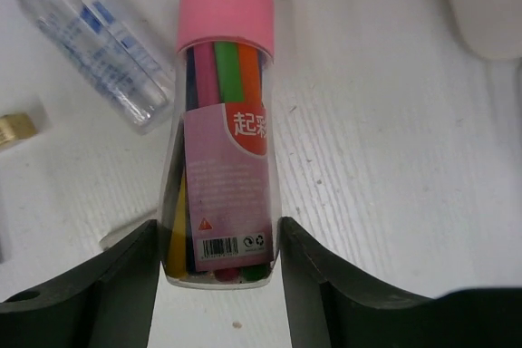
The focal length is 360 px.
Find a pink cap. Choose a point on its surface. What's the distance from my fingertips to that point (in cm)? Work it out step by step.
Where the fingertips would meet: at (221, 226), depth ≈ 14.9 cm
Pink cap: at (225, 5), depth ≈ 13.8 cm
Forward = object depth - fingertip depth = 13.8 - 14.9 = -1.1 cm
Right of the fingertips ≈ 0.2 cm
Down from the fingertips ≈ -8.7 cm
Distance = √(forward² + right² + down²) = √((-1.1)² + 0.2² + (-8.7)²) = 8.8 cm
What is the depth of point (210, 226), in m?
0.12
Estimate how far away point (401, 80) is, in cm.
19.3
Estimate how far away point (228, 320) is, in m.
0.21
